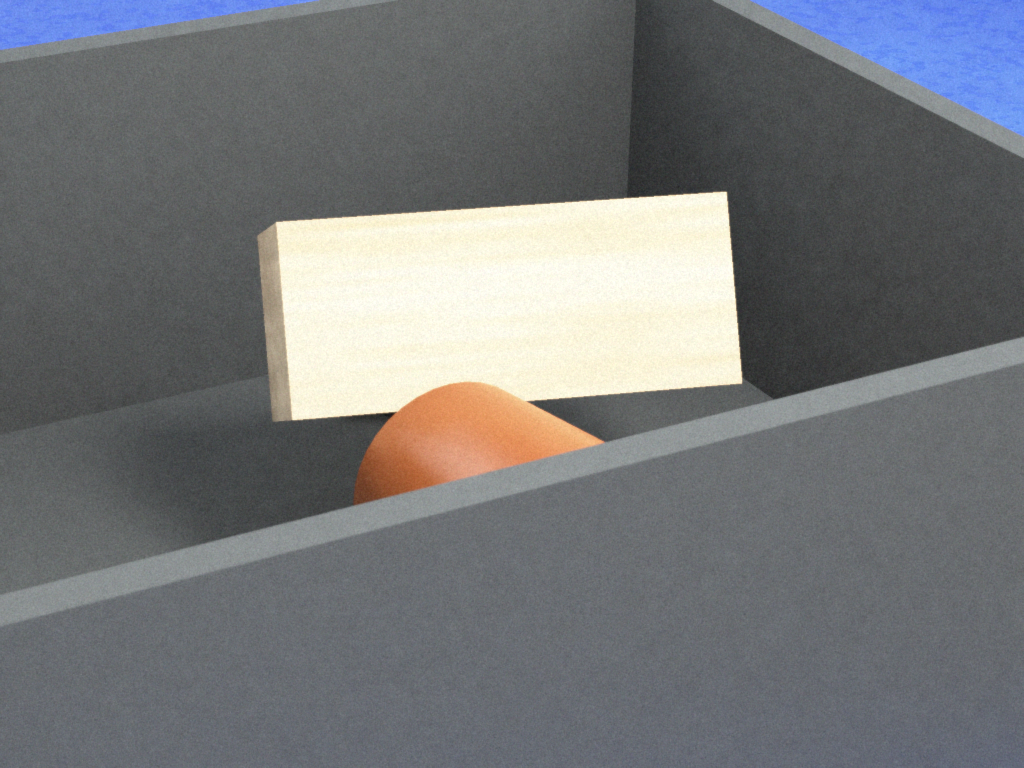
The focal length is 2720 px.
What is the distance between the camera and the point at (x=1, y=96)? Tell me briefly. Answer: It's roughly 0.78 m from the lens.
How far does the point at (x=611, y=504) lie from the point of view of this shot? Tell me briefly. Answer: Depth: 0.57 m.
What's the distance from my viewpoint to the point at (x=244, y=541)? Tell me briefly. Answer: 0.53 m.
